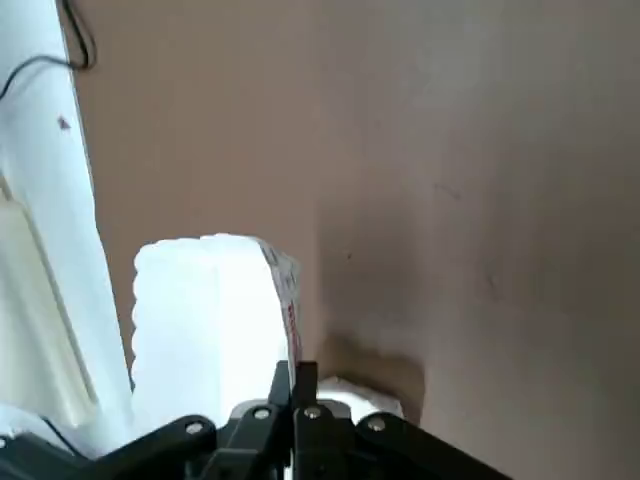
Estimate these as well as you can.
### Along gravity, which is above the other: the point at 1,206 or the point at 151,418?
The point at 151,418 is higher.

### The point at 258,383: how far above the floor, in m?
It's 0.173 m up.

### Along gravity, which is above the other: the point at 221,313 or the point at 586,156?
It's the point at 221,313.

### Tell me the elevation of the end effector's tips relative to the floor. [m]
I'd estimate 0.181 m.

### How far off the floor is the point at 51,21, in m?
It's 0.000 m up.

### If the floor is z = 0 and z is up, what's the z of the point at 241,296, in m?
Its height is 0.161 m.

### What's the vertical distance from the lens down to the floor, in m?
The camera is at 0.299 m.

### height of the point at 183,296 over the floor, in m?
It's 0.169 m up.

